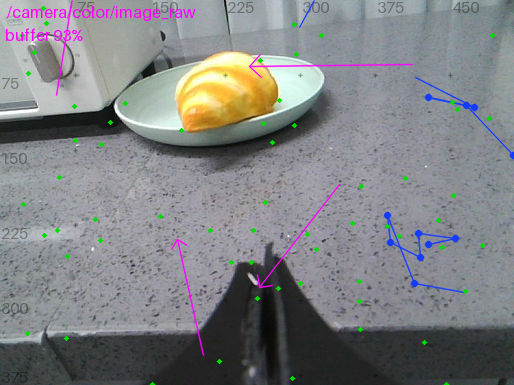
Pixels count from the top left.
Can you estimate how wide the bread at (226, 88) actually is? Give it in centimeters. 7.8
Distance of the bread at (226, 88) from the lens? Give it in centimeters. 28.2
